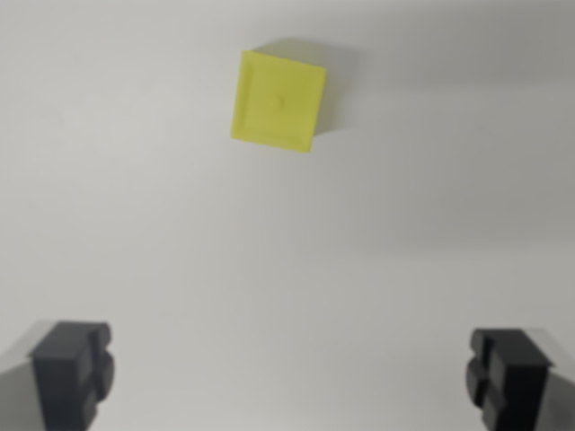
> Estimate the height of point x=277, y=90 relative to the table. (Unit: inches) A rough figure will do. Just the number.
2
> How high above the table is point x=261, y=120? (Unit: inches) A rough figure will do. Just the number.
2
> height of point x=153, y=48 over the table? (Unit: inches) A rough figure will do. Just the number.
0
